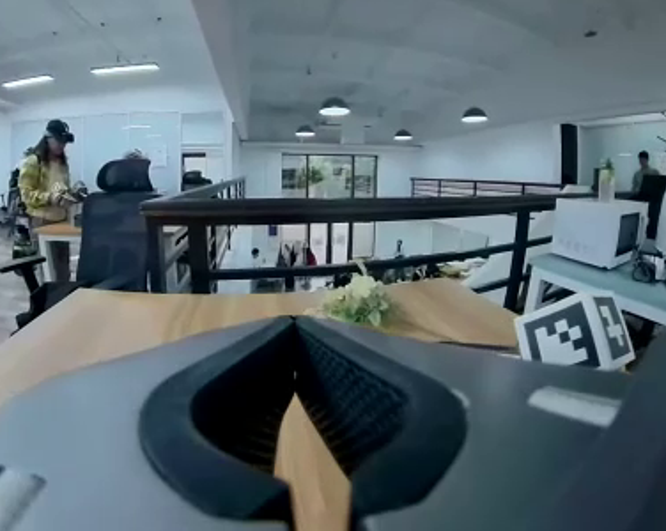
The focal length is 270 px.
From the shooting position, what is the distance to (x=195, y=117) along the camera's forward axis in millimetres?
4433

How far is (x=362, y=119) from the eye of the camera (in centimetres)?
657.4

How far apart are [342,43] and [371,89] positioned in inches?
86.43

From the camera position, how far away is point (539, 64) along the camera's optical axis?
144.01 inches

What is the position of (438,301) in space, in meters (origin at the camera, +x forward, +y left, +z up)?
(0.779, -0.303, -0.112)

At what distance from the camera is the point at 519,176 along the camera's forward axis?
5.098m

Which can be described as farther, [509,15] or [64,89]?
[64,89]

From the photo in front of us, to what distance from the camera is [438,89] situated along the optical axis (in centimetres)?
541.9

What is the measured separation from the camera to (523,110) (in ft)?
14.346

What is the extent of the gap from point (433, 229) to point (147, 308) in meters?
9.257

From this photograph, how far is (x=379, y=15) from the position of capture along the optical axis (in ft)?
9.403

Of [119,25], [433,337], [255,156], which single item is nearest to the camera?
[433,337]

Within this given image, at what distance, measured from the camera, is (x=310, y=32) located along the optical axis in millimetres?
3288

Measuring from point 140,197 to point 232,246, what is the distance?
2.449 meters

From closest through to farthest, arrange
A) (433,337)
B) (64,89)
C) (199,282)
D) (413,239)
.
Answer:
(433,337) < (199,282) < (64,89) < (413,239)

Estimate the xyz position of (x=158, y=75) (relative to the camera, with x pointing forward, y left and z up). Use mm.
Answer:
(3595, 3374, 3512)

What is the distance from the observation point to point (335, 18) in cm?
292.5

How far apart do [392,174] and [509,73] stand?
13.161 feet

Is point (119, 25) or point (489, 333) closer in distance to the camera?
point (489, 333)

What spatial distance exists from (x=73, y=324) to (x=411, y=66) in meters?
6.253

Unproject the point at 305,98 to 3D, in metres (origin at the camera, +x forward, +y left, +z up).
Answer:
(6.078, 0.665, 4.381)

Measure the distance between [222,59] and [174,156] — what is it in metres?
3.337
